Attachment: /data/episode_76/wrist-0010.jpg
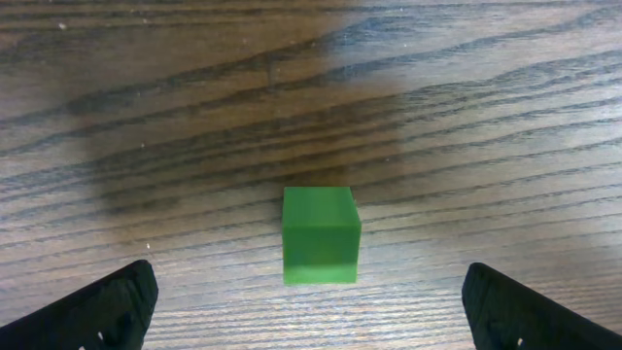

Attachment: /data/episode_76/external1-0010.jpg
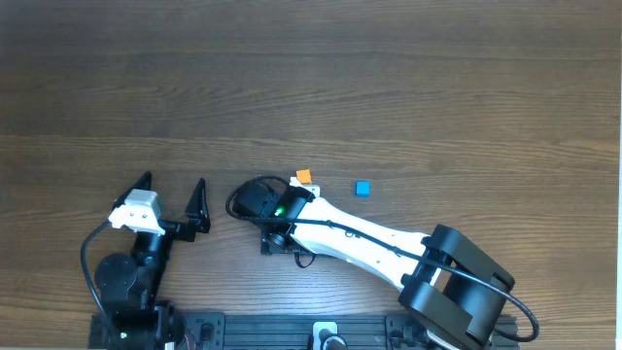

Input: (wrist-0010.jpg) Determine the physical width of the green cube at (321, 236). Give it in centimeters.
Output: 2.5 centimetres
